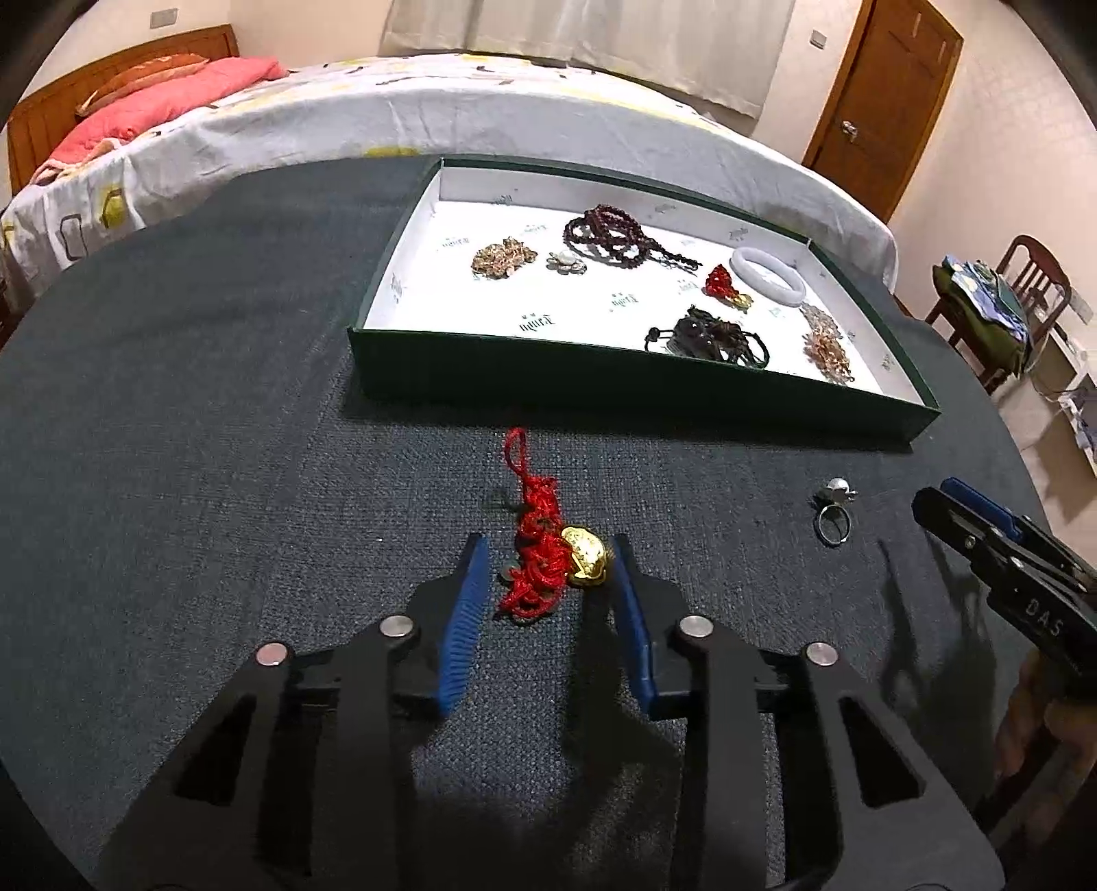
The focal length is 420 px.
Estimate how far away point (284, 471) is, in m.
0.130
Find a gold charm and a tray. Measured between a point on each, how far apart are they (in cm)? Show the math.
Gold charm: pixel (588, 552), depth ≈ 12.8 cm
Tray: pixel (481, 341), depth ≈ 13.4 cm
Offset in the image plane ≈ 7.5 cm
Depth offset = 13.4 − 12.8 = 0.6 cm
Total distance = √(offset in the image plane² + depth offset²) = √(7.5² + 0.6²) = 7.5 cm
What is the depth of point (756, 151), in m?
0.429
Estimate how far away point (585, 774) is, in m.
0.092
